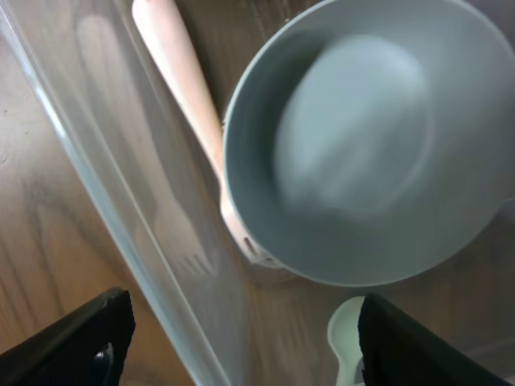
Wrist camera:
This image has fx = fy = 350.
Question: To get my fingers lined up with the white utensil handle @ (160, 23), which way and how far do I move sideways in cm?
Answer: 4.1 centimeters left

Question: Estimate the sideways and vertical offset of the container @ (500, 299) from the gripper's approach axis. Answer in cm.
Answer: 17.8 centimeters right / 9.5 centimeters down

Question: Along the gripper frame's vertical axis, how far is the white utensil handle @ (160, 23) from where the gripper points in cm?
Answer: 7.6 centimeters up

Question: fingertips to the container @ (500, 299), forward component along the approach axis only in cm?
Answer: Approximately 11.5 centimeters

